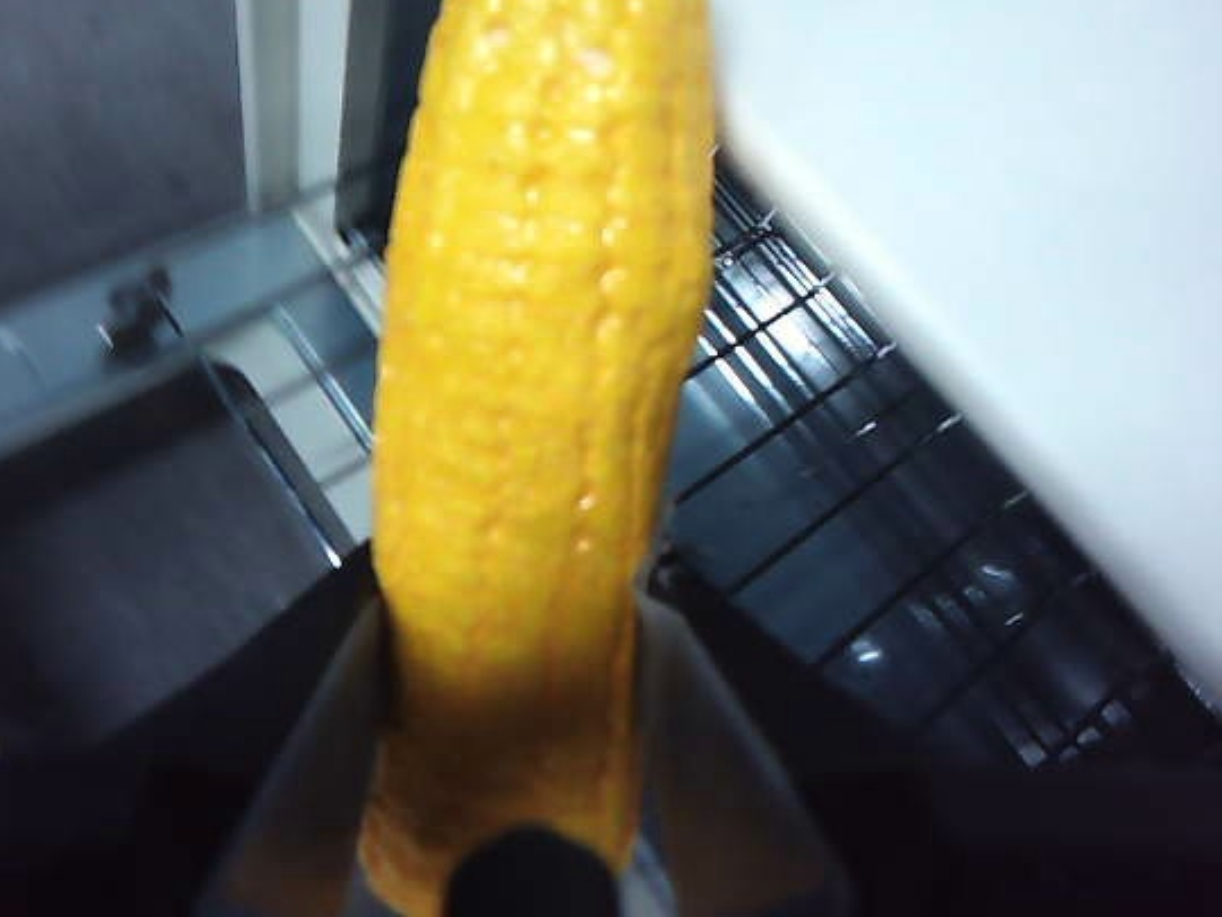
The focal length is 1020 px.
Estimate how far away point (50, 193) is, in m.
0.322
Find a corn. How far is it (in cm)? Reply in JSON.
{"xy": [544, 327], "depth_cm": 9.9}
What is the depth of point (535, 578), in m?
0.106
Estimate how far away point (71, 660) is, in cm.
26.3
